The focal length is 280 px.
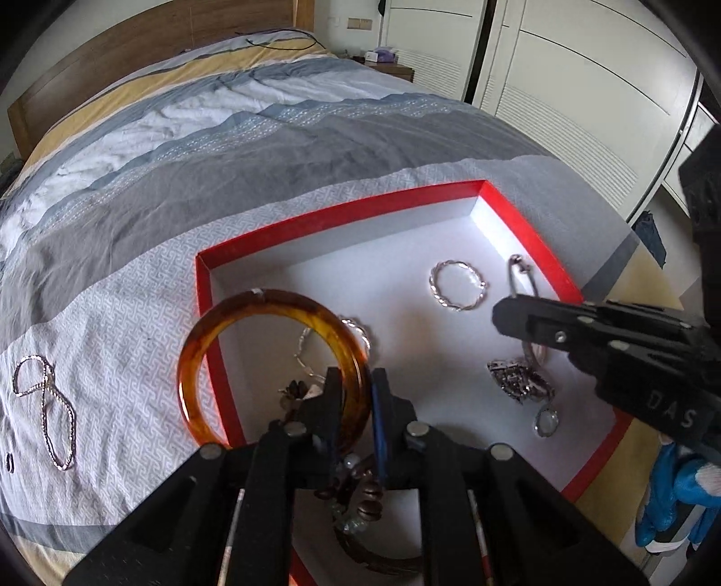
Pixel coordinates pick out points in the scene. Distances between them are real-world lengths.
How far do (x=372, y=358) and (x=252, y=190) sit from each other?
16.9cm

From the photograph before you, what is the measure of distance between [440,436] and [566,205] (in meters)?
0.328

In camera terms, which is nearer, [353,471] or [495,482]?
[495,482]

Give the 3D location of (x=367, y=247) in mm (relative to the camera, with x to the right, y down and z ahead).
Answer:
(7, -38, 182)

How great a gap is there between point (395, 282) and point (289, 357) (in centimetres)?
7.9

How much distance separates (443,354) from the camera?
151 mm

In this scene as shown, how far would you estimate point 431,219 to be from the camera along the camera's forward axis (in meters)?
0.193

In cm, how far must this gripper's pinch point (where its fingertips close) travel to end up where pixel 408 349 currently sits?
3.7

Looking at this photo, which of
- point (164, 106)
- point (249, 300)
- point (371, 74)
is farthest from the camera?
point (371, 74)

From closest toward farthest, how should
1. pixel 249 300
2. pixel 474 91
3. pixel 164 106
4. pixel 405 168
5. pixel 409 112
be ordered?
pixel 249 300 → pixel 405 168 → pixel 409 112 → pixel 164 106 → pixel 474 91

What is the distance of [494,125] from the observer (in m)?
0.363

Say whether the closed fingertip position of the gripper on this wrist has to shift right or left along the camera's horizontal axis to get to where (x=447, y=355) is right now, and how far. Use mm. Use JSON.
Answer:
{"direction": "right", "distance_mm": 52}

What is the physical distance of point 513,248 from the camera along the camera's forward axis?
179 millimetres

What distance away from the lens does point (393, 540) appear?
0.098 meters

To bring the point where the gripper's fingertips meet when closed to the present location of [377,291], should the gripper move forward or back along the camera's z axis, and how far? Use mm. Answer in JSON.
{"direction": "forward", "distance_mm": 37}

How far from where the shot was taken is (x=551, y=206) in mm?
238

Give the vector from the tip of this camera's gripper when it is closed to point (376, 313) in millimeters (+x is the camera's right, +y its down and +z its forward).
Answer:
(12, -29, 30)

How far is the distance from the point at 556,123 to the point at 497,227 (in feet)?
3.441

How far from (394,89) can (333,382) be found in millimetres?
579

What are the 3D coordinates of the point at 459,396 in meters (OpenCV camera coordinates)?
(0.057, 0.051, 0.139)

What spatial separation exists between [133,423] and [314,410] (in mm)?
125

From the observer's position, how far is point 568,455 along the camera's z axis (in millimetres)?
120

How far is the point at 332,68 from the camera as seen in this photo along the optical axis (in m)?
0.598

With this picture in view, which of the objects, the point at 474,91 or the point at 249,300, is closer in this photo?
the point at 249,300

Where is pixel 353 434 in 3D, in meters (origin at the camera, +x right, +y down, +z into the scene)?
(-0.001, 0.053, 0.104)

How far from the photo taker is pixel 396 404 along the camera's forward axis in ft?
0.299

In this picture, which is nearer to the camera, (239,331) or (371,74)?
(239,331)
